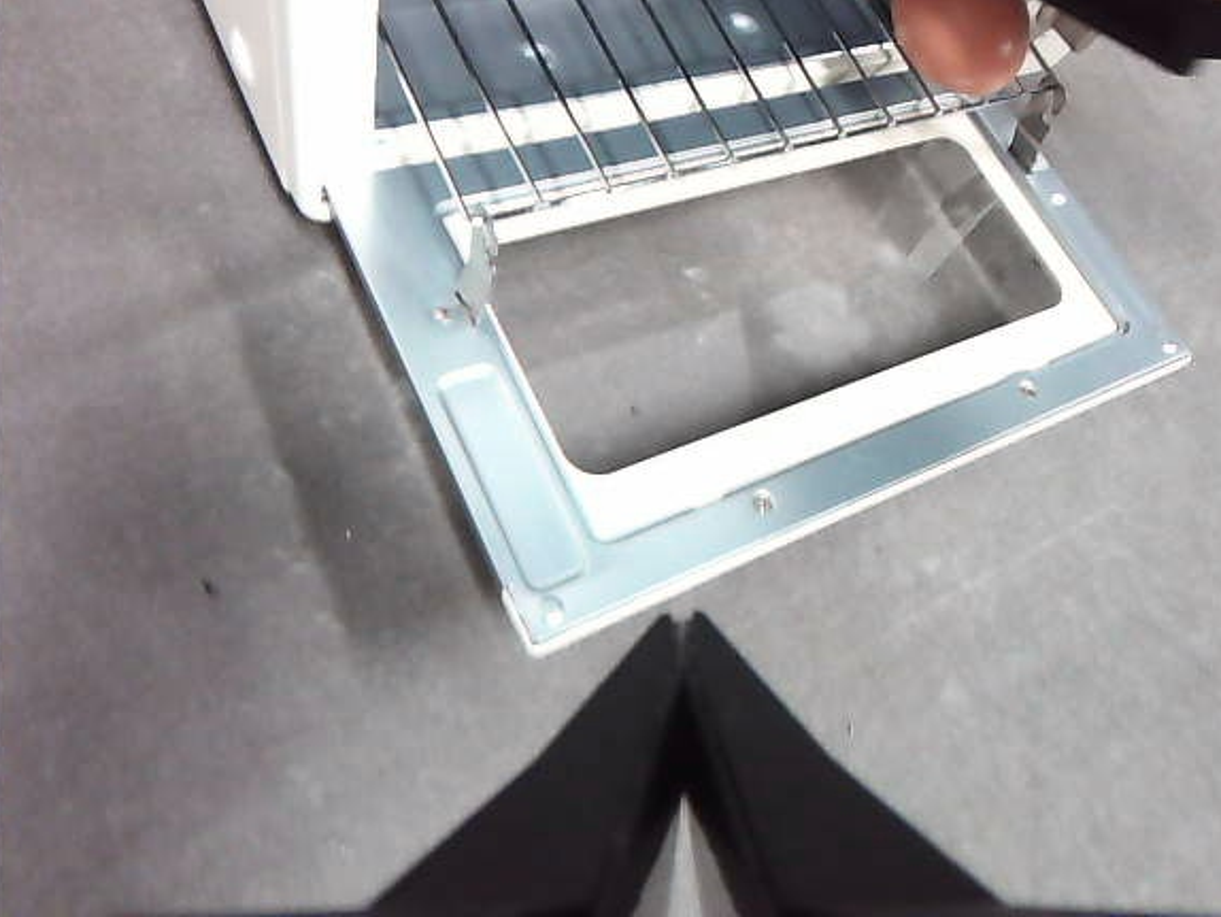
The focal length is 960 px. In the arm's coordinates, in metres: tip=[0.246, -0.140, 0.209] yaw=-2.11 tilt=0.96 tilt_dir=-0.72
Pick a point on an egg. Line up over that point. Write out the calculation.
Egg: at (962, 13)
Going straight down, the gripper lands at: (520, 865)
Error right in the image ~ 0.106 m
Error up in the image ~ 0.238 m
Image right, in the arm's axes = (cos(yaw), sin(yaw)) = (cos(-2.11), sin(-2.11)) = (-0.513, -0.858)
Image up, in the arm's axes = (-sin(yaw), cos(yaw)) = (0.858, -0.513)
Move = error right * image right + error up * image up = 0.106 * (-0.513, -0.858) + 0.238 * (0.858, -0.513) = (0.150, -0.213) m
Goal = tip + move = (0.246, -0.140) + (0.150, -0.213) = (0.396, -0.353) m
Distance to move = sqrt(0.150**2 + (-0.213)**2) = 0.261 m
Lined up before moving (within 0.02 m)? 0.261 >= 0.02, so no
